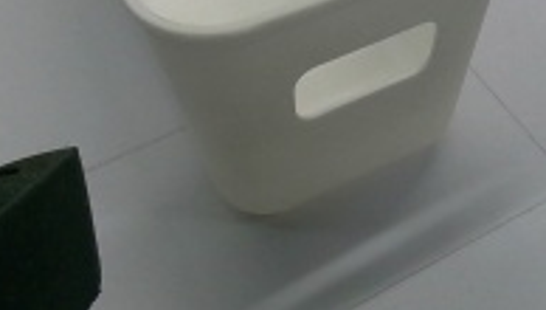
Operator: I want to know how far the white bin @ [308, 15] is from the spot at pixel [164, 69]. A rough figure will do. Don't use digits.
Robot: Four centimetres.
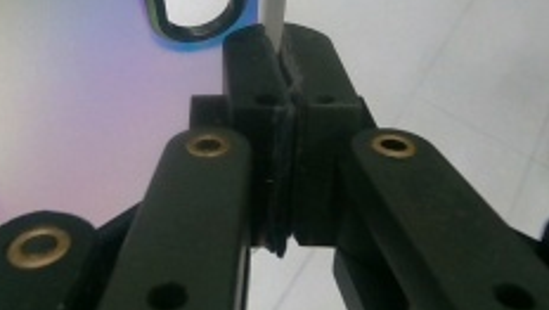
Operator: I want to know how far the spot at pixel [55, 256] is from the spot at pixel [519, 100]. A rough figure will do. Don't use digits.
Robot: Forty-one centimetres.
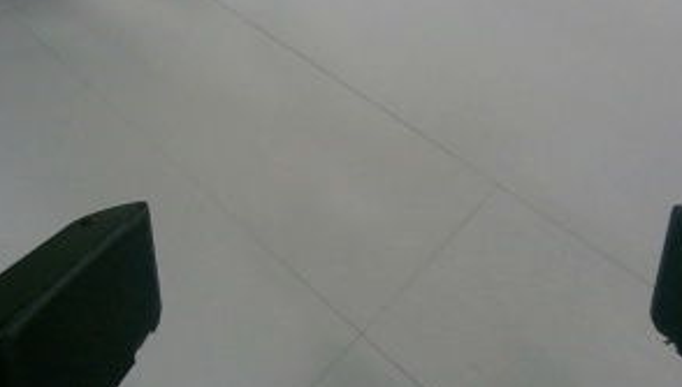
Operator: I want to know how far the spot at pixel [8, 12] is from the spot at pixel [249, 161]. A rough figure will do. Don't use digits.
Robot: Twenty-one centimetres.
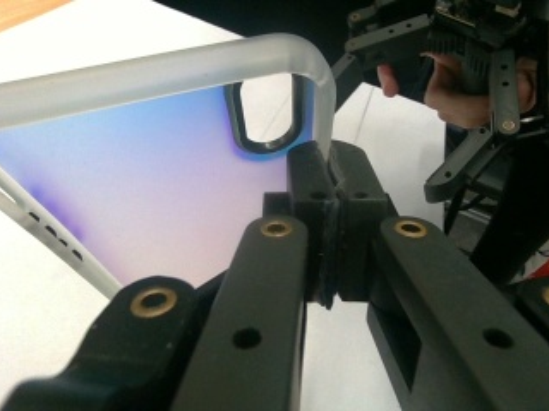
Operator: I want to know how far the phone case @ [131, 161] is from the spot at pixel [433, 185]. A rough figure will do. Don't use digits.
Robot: Thirteen centimetres.
